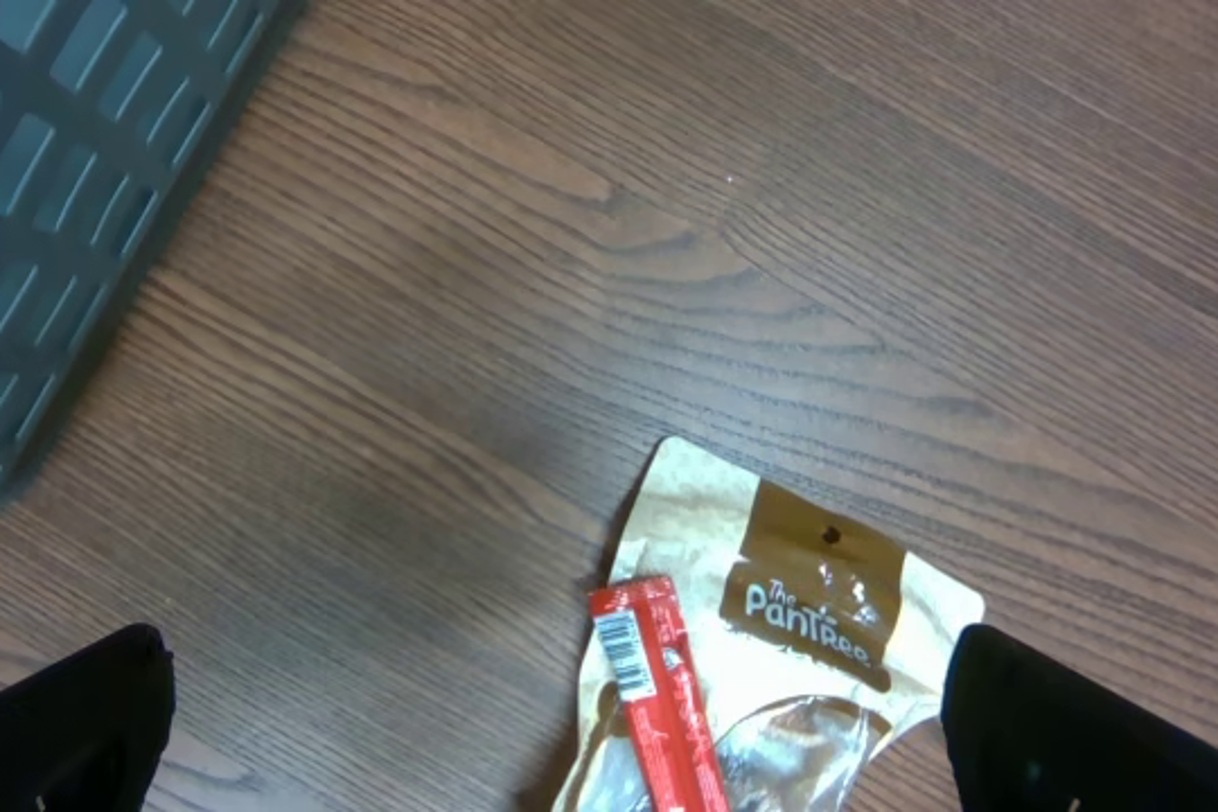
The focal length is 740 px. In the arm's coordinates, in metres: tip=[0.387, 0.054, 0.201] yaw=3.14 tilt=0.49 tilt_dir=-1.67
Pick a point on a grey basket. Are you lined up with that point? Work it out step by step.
Grey basket: at (30, 116)
Going straight down, the gripper lands at: (518, 505)
Error right in the image ≈ -0.119 m
Error up in the image ≈ 0.105 m
Image right, in the arm's axes = (cos(yaw), sin(yaw)) = (cos(3.14), sin(3.14)) = (-1.000, 0.002)
Image up, in the arm's axes = (-sin(yaw), cos(yaw)) = (-0.002, -1.000)
Move = error right × image right + error up × image up = -0.119 × (-1.000, 0.002) + 0.105 × (-0.002, -1.000) = (0.119, -0.105) m
New position = tip + move = (0.387, 0.054) + (0.119, -0.105) = (0.506, -0.051) m
Distance to move = √(0.119² + (-0.105)²) = 0.159 m
Lined up (within 0.02 m)? 0.159 ≥ 0.02, so no
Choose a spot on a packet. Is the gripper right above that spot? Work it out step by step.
Packet: at (826, 619)
Going straight down, the gripper lands at: (518, 505)
Error right in the image ≈ 0.120 m
Error up in the image ≈ -0.042 m
Image right, in the arm's axes = (cos(yaw), sin(yaw)) = (cos(3.14), sin(3.14)) = (-1.000, 0.002)
Image up, in the arm's axes = (-sin(yaw), cos(yaw)) = (-0.002, -1.000)
Move = error right × image right + error up × image up = 0.120 × (-1.000, 0.002) + (-0.042) × (-0.002, -1.000) = (-0.120, 0.042) m
New position = tip + move = (0.387, 0.054) + (-0.120, 0.042) = (0.267, 0.096) m
Distance to move = √((-0.120)² + 0.042²) = 0.127 m
Lined up (within 0.02 m)? 0.127 ≥ 0.02, so no
